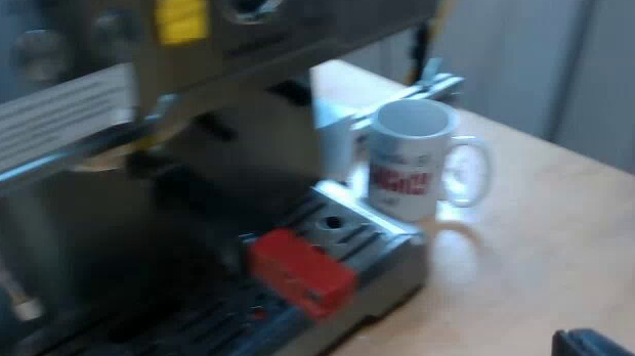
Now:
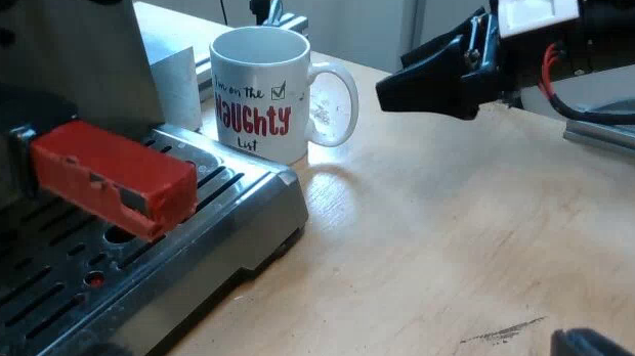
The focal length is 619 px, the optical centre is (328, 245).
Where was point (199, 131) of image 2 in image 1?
[348, 183]
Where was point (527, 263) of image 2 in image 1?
[629, 342]
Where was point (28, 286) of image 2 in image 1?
[209, 312]
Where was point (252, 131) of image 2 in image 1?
[395, 190]
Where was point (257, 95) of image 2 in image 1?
[404, 162]
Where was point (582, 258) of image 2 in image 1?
out of view
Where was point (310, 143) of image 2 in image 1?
[442, 202]
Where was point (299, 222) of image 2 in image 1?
[421, 278]
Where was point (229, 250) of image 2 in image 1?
[360, 299]
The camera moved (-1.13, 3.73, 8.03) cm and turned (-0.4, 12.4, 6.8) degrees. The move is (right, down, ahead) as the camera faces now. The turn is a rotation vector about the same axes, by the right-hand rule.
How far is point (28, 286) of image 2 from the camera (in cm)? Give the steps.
Match in image 1: (209, 312)
Lens distortion: small
Without the rotation = (209, 312) rotated by (0.4, -12.4, -6.8) degrees = (72, 335)
Shift in y = 335 - 286 = 49 px
Pixels from centre = 335 - 245 = 90 px
Depth = (focal length * move down - pixels from centre * move ahead) / shift = (619 * 3.73 - 90 * 8.03) / 49 = (2308.87 - 722.7) / 49 = 1586.17 / 49 = 32.4 cm
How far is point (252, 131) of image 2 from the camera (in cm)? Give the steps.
Match in image 1: (395, 190)
Lens distortion: small
Without the rotation = (395, 190) rotated by (0.4, -12.4, -6.8) degrees = (254, 186)
Shift in y = 186 - 131 = 55 px
Pixels from centre = 186 - 245 = -59 px
Depth = (focal length * move down - pixels from centre * move ahead) / shift = (619 * 3.73 - (-59) * 8.03) / 55 = (2308.87 - (-473.77)) / 55 = 2782.64 / 55 = 50.6 cm
